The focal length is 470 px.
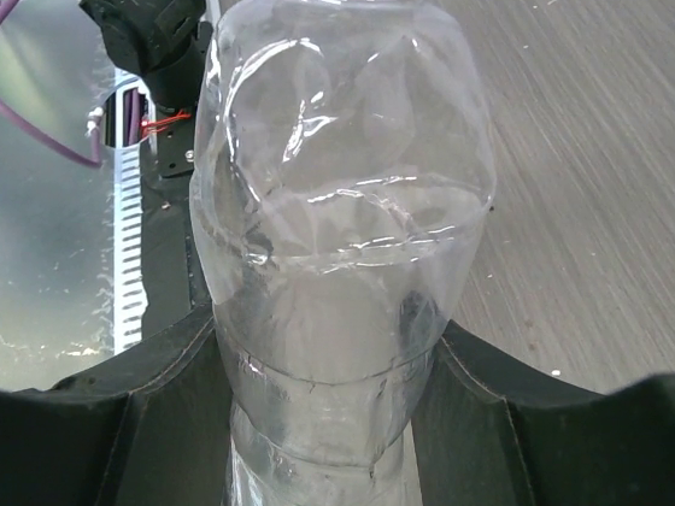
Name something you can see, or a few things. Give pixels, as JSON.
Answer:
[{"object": "held bottle", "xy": [342, 254]}]

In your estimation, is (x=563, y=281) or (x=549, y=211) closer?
(x=563, y=281)

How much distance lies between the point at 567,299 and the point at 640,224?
85 mm

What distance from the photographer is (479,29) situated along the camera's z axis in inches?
18.16

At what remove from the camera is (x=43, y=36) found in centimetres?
56.3

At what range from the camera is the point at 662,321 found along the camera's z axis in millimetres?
326

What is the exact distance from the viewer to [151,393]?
0.072 metres

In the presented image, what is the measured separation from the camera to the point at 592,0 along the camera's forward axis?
45.5 cm

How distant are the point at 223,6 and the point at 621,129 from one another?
1.436 ft

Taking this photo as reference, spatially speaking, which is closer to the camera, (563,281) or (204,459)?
(204,459)

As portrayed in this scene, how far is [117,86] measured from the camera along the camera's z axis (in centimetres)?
50.5

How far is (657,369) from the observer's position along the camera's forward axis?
314mm

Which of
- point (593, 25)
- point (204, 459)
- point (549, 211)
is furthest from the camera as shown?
point (593, 25)

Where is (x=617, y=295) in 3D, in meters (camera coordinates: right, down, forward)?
(0.200, 0.030, 0.337)

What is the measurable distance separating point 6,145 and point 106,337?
0.271 meters

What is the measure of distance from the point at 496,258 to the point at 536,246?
0.107ft

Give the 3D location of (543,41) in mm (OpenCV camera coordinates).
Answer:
(196, -202, 443)

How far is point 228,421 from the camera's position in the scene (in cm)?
12.4
